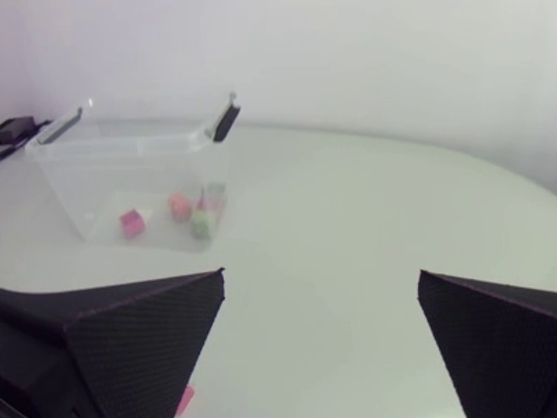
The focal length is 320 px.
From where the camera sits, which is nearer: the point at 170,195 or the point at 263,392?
the point at 263,392

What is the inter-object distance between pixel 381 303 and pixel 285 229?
17.3 cm

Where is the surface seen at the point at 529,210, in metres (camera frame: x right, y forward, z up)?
(0.461, 0.450, -0.007)

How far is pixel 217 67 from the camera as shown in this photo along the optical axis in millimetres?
674

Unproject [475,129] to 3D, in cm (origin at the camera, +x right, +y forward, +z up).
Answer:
(45.0, 61.0, 18.3)

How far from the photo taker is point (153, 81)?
2.397ft

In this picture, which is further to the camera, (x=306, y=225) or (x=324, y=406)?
(x=306, y=225)

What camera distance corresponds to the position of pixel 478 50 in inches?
19.65

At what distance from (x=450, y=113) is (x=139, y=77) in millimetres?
778

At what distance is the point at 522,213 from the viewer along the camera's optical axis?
444 millimetres

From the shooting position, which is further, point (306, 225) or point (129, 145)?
point (306, 225)

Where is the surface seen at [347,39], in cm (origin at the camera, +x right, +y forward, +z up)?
(13.2, 56.8, 34.7)

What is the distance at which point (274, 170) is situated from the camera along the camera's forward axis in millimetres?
573

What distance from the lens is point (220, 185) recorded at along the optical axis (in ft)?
1.60

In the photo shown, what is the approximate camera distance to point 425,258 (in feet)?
1.28

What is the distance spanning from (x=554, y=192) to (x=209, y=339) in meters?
0.92

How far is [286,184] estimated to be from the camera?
21.21 inches

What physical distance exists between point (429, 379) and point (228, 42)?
709mm

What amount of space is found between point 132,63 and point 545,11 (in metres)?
0.99

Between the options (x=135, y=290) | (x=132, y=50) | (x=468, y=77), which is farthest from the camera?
(x=132, y=50)

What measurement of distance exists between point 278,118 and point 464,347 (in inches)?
27.71

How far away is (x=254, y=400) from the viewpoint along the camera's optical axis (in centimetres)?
26.4

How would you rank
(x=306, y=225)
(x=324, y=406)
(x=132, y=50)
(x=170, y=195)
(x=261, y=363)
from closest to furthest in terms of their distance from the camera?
(x=324, y=406) < (x=261, y=363) < (x=170, y=195) < (x=306, y=225) < (x=132, y=50)
